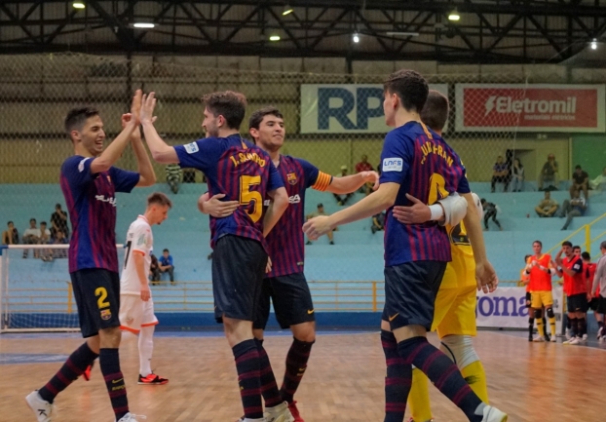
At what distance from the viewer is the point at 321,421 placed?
17.9ft

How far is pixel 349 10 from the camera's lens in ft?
86.7

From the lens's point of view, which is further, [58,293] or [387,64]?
[387,64]

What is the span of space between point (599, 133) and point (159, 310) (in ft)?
50.2

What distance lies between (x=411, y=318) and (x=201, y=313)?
15277 mm

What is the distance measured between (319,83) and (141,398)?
63.9ft

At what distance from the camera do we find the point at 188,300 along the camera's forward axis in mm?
20375

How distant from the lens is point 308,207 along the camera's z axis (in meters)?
23.5

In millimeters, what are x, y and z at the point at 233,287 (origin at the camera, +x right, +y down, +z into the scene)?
(-407, 444, 4520)

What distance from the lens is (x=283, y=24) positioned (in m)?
26.2

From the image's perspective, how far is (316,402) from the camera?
6426mm

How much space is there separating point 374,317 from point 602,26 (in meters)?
14.0

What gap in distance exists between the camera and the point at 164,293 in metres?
20.0

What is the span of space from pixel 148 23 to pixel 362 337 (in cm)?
1321

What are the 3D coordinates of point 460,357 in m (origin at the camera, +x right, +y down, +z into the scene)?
(0.90, 0.84, 4.43)

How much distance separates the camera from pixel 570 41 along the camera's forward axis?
27219mm

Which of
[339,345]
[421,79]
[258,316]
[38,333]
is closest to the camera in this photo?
[421,79]

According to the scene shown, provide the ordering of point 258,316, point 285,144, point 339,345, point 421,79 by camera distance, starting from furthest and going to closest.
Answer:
1. point 285,144
2. point 339,345
3. point 258,316
4. point 421,79

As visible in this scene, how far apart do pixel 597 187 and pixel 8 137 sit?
1796cm

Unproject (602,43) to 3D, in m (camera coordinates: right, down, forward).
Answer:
(9.19, -5.14, 23.73)

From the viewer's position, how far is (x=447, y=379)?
3.72 m

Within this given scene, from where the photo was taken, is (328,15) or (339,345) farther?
(328,15)

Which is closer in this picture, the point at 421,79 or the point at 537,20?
the point at 421,79
